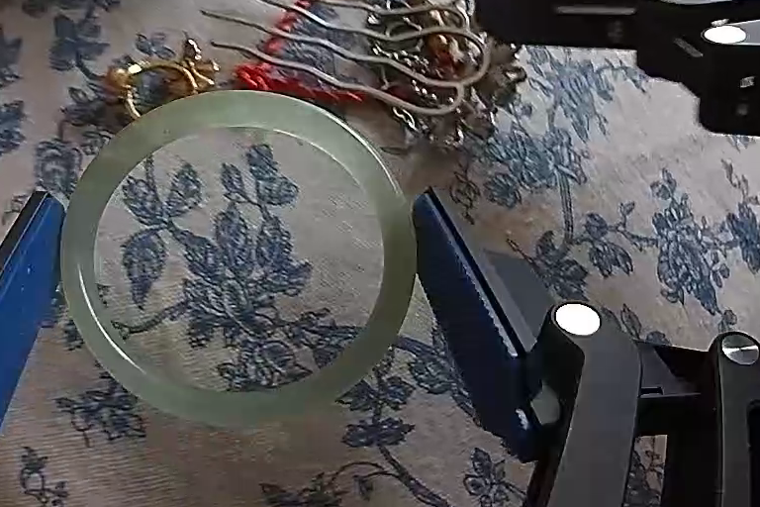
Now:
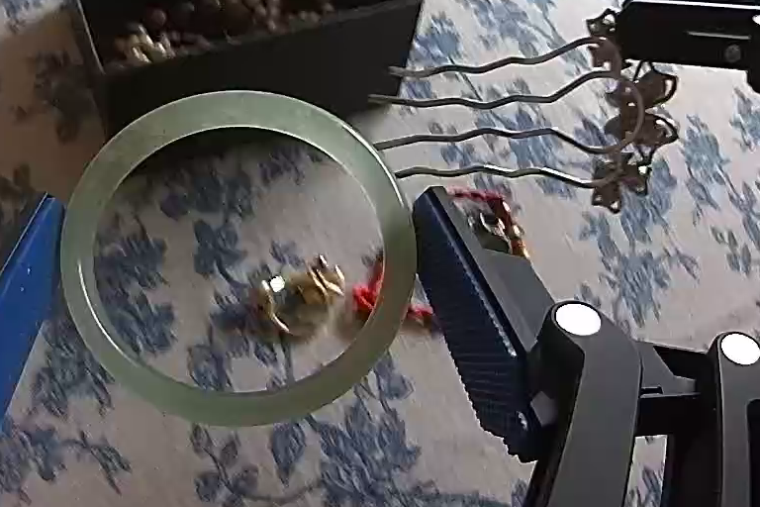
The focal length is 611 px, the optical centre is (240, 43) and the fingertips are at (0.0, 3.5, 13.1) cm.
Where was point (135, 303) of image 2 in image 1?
out of view
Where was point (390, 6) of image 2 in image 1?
out of view
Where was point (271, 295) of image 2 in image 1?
[130, 85]
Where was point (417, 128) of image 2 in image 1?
out of view
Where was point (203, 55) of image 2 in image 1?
out of view
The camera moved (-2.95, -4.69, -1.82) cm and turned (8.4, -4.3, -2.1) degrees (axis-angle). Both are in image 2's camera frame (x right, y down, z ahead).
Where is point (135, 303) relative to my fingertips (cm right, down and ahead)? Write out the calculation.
In image 1: out of view, so can't triangulate
Estimated depth ≈ 18.9 cm
Right of the camera ≈ -3.5 cm
Down from the camera ≈ 8.7 cm
Offset = (right, down, depth) − fingertips = (-3.5, 8.7, 18.9) − (0.0, 3.5, 13.1) = (-3.5, 5.2, 5.8) cm
Between the fingers? no
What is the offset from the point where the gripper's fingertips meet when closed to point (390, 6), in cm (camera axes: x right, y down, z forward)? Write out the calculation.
In image 1: out of view, so can't triangulate
Estimated depth ≈ 22.5 cm
Right of the camera = (x − centre x) × depth / focal length = (390 − 240) × 22.5 / 611 = 5.5 cm
Down from the camera = (y − centre y) × depth / focal length = (6 − 43) × 22.5 / 611 = -1.4 cm
Offset = (right, down, depth) − fingertips = (5.5, -1.4, 22.5) − (0.0, 3.5, 13.1) = (5.5, -4.9, 9.4) cm
Between the fingers? no
